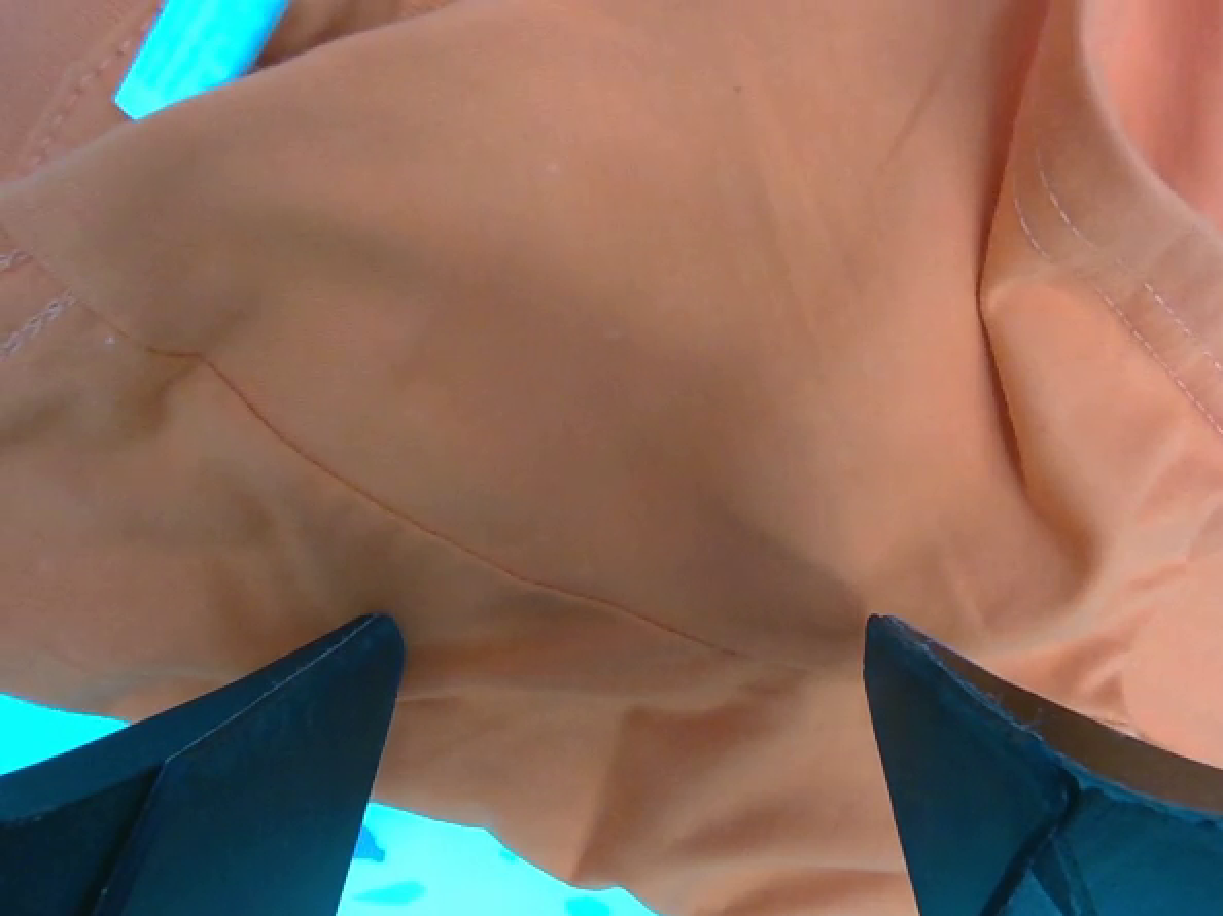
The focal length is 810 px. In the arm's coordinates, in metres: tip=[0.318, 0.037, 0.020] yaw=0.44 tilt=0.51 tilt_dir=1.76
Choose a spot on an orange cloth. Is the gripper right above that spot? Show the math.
Orange cloth: at (629, 344)
Spot straight below the gripper: (624, 616)
Error right in the image ~ 0.002 m
Error up in the image ~ 0.051 m
Image right, in the arm's axes = (cos(yaw), sin(yaw)) = (cos(0.44), sin(0.44)) = (0.905, 0.426)
Image up, in the arm's axes = (-sin(yaw), cos(yaw)) = (-0.426, 0.905)
Move = error right * image right + error up * image up = 0.002 * (0.905, 0.426) + 0.051 * (-0.426, 0.905) = (-0.020, 0.047) m
New position = tip + move = (0.318, 0.037) + (-0.020, 0.047) = (0.298, 0.084) m
Length of the move = sqrt((-0.020)**2 + 0.047**2) = 0.051 m
Lined up (within 0.02 m)? 0.051 >= 0.02, so no
